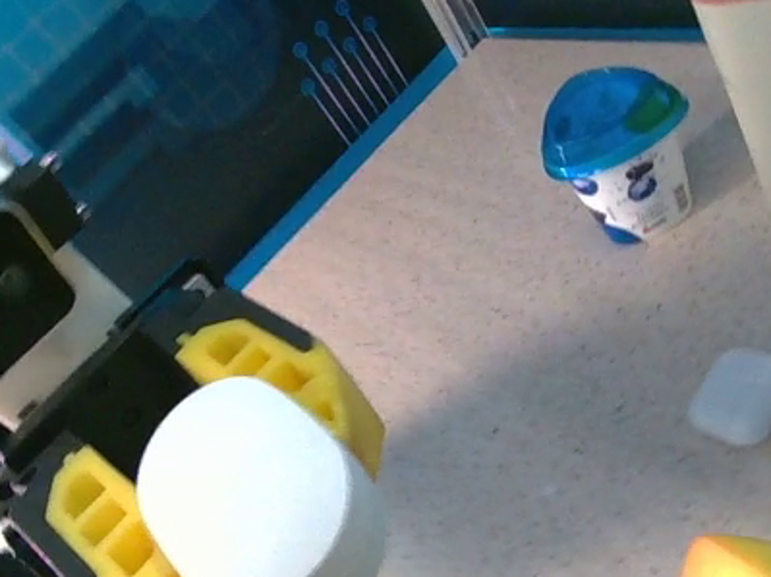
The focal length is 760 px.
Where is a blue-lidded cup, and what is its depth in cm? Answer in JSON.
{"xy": [613, 143], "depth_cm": 50.6}
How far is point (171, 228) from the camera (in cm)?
86.9
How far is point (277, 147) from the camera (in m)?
0.905
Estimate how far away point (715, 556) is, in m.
0.085
